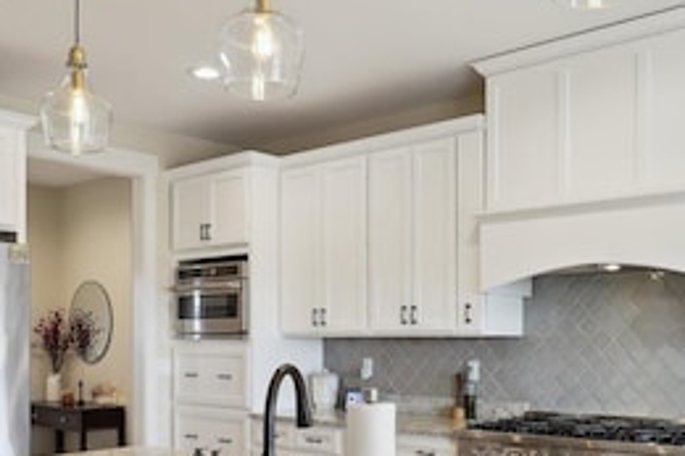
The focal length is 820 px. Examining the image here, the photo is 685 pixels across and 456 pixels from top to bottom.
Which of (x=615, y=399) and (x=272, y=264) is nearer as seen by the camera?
(x=615, y=399)

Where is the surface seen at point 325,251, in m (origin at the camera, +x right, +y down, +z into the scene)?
(-0.08, 0.15, 4.72)

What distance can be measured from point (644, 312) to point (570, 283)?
42cm

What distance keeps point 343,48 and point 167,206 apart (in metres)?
2.00

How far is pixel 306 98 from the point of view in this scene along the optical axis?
4.66 m

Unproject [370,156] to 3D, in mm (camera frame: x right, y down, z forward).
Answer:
(164, -371, 4535)

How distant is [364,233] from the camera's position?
453cm

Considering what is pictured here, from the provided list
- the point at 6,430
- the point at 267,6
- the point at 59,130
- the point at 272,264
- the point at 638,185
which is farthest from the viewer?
the point at 272,264

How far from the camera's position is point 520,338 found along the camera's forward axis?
4.17m

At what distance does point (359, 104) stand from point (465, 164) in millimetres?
900

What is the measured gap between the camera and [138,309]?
5261 mm

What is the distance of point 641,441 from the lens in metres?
3.04

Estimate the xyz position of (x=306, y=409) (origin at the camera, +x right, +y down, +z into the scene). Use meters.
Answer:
(-0.08, 0.41, 1.82)

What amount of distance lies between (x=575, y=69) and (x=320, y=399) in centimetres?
237

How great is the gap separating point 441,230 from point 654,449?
63.1 inches

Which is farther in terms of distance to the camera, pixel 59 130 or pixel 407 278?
pixel 407 278

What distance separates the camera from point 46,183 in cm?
703

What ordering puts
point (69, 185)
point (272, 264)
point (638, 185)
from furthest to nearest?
point (69, 185)
point (272, 264)
point (638, 185)

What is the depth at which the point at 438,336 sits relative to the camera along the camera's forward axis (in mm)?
4278

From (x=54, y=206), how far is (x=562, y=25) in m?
5.06

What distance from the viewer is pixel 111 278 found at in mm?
6549

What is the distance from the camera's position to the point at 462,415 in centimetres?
414

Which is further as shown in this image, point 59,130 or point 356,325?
point 356,325
